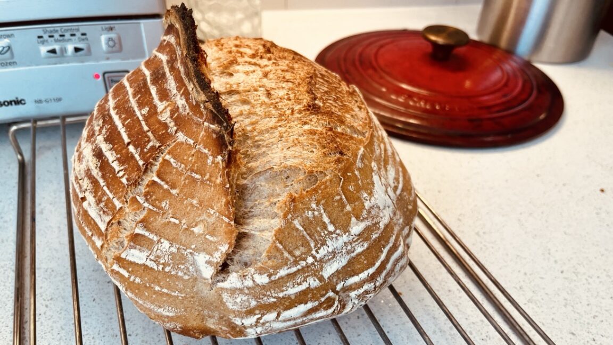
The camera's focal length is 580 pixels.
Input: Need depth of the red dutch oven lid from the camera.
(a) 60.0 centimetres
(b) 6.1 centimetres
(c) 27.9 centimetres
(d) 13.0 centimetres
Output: a
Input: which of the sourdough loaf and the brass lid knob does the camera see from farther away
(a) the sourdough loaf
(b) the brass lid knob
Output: b
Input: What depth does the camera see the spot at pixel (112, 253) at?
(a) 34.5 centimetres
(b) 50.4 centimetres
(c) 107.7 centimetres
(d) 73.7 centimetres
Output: a
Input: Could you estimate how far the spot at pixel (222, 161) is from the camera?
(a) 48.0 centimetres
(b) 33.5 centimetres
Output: b
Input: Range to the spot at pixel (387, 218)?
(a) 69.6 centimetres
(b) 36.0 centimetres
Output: b
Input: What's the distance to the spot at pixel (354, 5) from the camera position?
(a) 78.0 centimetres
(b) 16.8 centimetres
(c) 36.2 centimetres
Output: a
